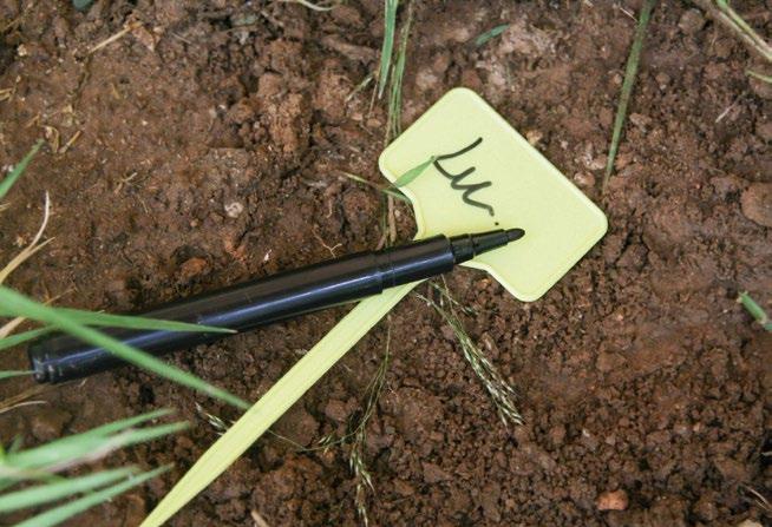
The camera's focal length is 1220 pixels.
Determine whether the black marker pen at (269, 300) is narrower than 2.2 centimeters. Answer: yes
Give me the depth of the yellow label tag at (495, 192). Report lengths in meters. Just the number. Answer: 0.334
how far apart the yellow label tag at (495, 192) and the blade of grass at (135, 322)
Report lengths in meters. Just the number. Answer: 0.110
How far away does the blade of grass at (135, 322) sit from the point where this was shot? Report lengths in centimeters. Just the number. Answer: 27.5
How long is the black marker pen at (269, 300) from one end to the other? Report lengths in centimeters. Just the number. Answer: 12.9
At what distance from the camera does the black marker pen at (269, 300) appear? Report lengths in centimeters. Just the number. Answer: 30.9
